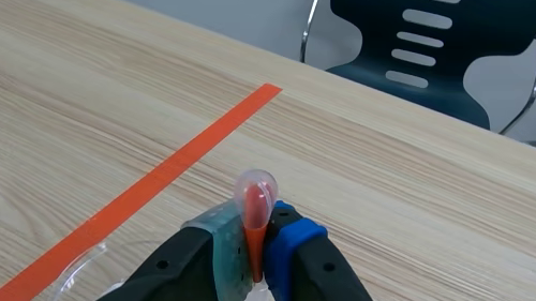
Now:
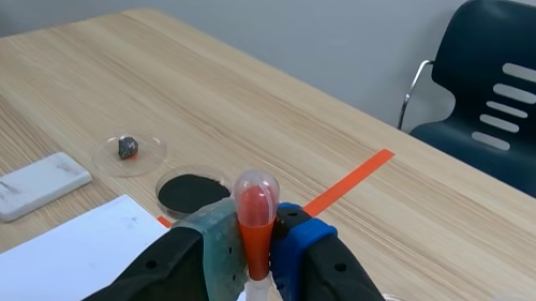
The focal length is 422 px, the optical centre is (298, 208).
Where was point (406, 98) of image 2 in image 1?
[304, 36]
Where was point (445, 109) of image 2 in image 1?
[352, 49]
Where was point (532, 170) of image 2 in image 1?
[455, 107]
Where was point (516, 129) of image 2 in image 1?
[432, 62]
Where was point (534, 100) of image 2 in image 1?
[449, 24]
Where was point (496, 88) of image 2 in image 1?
[406, 14]
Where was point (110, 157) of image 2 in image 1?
out of view
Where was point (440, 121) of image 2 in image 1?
[348, 63]
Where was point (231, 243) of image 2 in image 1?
on the gripper
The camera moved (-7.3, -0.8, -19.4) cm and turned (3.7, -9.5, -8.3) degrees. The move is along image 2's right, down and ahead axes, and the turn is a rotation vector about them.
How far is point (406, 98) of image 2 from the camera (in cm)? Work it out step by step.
Match in image 1: (304, 36)
Lens distortion: small
Without the rotation = (304, 36) rotated by (-3.7, 9.5, 8.3) degrees = (397, 71)
Disparity in y = 71 − 98 = -27 px
Pixels from centre = 71 − 208 = -137 px
Depth = (focal length × move down − pixels from centre × move ahead) ÷ disparity = (422 × (-0.8) − (-137) × (-19.4)) ÷ (-27) = (-337.6 − 2657.8) ÷ (-27) = -2995.4 ÷ (-27) = 110.9 cm
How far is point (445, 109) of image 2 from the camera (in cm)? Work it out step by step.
Match in image 1: (352, 49)
Lens distortion: small
Without the rotation = (352, 49) rotated by (-3.7, 9.5, 8.3) degrees = (444, 88)
Disparity in y = 88 − 109 = -21 px
Pixels from centre = 88 − 208 = -120 px
Depth = (focal length × move down − pixels from centre × move ahead) ÷ disparity = (422 × (-0.8) − (-120) × (-19.4)) ÷ (-21) = (-337.6 − 2328) ÷ (-21) = -2665.6 ÷ (-21) = 126.9 cm
